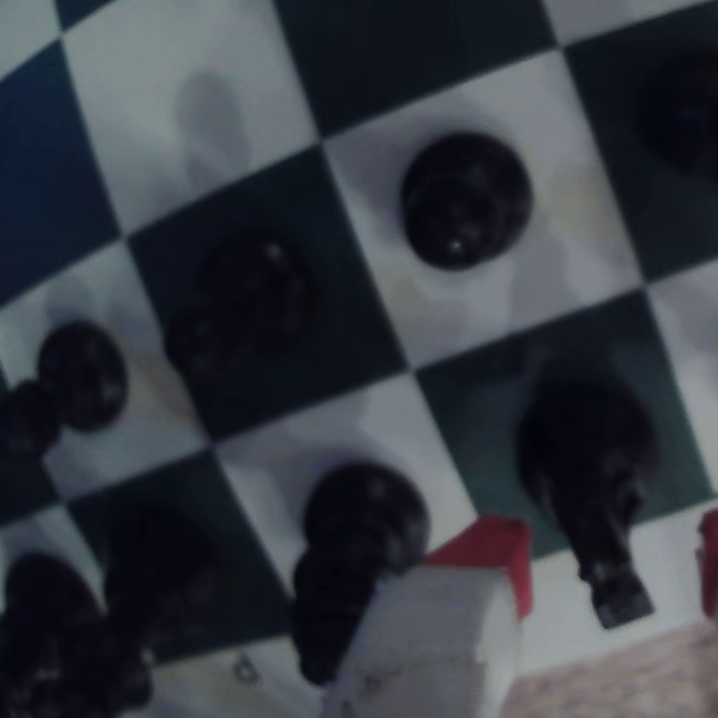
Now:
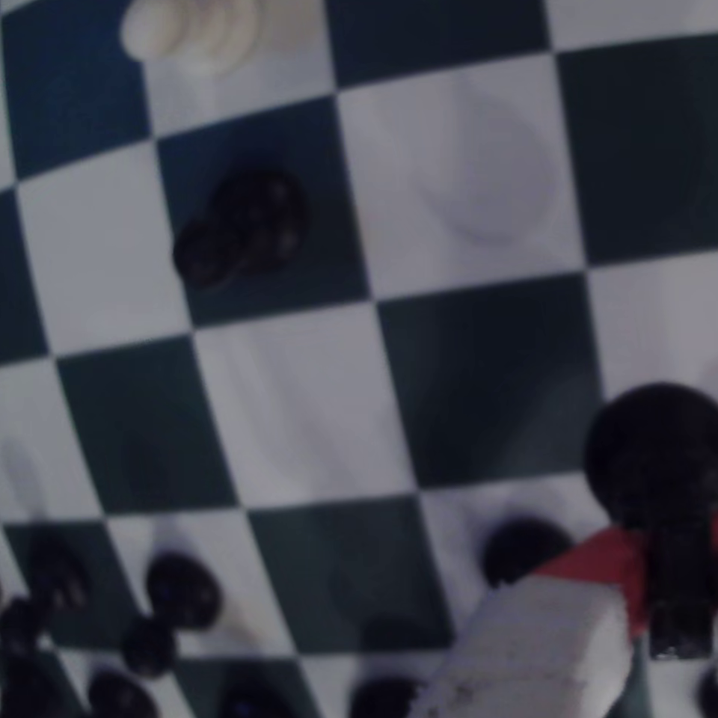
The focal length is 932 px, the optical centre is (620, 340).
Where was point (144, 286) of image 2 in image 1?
out of view
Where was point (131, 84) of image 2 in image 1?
out of view
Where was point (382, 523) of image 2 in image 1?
out of view
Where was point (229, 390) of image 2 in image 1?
out of view
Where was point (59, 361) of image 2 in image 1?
out of view
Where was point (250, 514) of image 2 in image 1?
out of view
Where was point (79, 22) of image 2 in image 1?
out of view
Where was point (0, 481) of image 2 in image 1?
out of view
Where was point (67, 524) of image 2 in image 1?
out of view
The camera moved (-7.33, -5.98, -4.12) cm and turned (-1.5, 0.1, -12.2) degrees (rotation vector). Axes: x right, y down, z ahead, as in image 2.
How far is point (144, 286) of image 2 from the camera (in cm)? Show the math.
Match in image 1: out of view, so can't triangulate
Estimated depth: about 15.3 cm
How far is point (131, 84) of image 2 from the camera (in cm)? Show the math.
Match in image 1: out of view, so can't triangulate
Estimated depth: about 14.1 cm
